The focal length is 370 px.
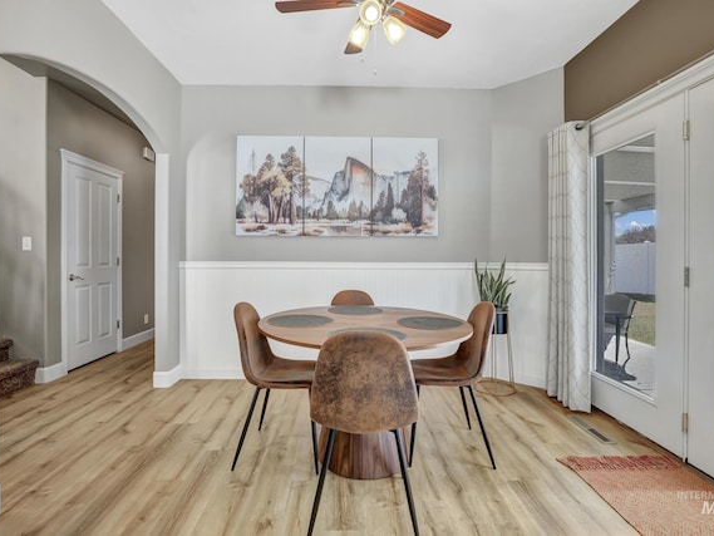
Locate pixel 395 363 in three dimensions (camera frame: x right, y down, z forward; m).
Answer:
(0.15, 0.36, 1.40)

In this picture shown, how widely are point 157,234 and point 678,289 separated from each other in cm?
376

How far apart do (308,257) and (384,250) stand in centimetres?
72

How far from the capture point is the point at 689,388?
196 cm

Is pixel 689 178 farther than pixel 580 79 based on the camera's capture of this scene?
No

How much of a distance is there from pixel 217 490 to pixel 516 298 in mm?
2719

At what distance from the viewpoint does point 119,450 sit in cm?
219

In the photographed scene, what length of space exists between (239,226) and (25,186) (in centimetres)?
187

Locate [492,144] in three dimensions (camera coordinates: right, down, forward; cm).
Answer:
(128, -116, 344)

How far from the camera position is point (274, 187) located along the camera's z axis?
11.3 ft

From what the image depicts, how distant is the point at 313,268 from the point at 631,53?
9.23ft

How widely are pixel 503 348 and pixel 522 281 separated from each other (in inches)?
25.0

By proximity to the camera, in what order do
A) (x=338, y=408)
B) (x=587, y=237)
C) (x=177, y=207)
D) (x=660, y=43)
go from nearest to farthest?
1. (x=338, y=408)
2. (x=660, y=43)
3. (x=587, y=237)
4. (x=177, y=207)

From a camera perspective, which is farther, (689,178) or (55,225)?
(55,225)

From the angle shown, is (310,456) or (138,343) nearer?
(310,456)

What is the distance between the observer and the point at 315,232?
3.46 meters

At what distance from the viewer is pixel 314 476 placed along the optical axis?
1914mm

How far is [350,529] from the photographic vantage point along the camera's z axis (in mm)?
1535

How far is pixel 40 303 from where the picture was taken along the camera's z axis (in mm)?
3349

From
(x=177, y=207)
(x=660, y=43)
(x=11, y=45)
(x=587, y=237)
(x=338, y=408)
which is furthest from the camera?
(x=177, y=207)

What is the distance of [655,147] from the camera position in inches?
85.6

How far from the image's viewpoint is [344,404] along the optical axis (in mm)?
1429

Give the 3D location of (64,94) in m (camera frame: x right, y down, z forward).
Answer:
(-2.74, -1.63, 3.55)
